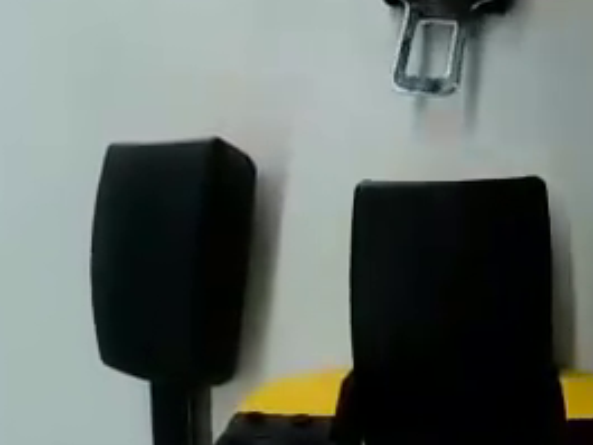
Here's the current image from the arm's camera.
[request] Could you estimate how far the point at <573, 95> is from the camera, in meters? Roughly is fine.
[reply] 0.13 meters
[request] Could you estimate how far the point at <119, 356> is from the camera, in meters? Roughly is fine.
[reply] 0.14 meters
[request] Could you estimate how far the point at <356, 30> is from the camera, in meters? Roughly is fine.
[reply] 0.16 meters
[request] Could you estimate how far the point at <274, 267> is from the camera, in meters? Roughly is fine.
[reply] 0.15 meters
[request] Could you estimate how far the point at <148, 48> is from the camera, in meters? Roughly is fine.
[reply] 0.20 meters
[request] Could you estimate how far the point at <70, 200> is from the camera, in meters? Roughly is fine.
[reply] 0.19 meters
